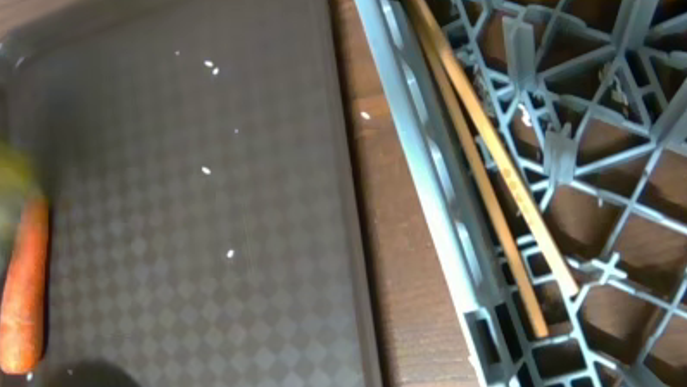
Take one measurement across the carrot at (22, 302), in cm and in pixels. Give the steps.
Real size ≈ 12.8 cm
Edges: (17, 374), (30, 200)
Apparent size = sqrt((30 - 17)^2 + (374 - 200)^2) = 174 px
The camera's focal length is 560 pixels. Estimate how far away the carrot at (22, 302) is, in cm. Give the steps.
Depth = focal length * real size / apparent size = 560 * 12.8 / 174 = 41.2 cm
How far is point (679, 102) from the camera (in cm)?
22.7
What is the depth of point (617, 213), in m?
0.291
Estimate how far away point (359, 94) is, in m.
0.348
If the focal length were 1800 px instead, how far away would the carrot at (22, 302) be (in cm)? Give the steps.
Depth = focal length * real size / apparent size = 1800 * 12.8 / 174 = 132.4 cm
